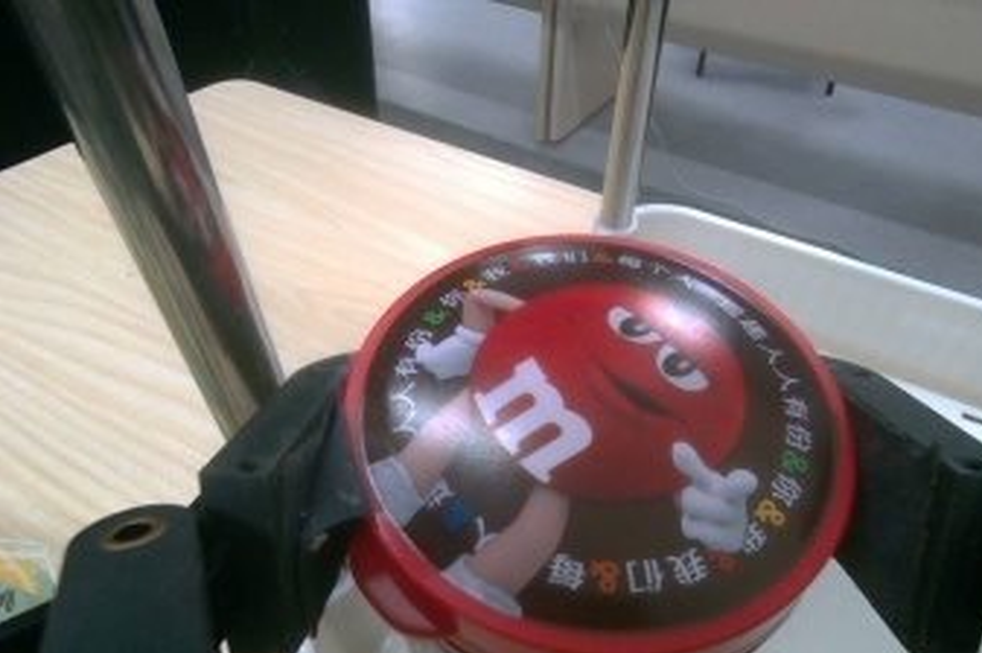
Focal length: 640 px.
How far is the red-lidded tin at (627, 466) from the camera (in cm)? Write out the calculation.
Real size ≈ 6.0 cm
Edge pixels: (365, 466), (852, 466)
Size in the image = 852 - 365 = 487 px
Distance = focal length * real size / size in the image = 640 * 6.0 / 487 = 7.9 cm
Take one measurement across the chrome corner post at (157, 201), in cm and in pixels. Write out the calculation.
Real size ≈ 1.2 cm
Edge pixels: (115, 221), (210, 177)
Size in the image = sqrt((210 - 115)^2 + (221 - 177)^2) = 105 px
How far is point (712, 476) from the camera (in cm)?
7.6
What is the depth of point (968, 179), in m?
1.717
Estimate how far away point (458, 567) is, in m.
0.068
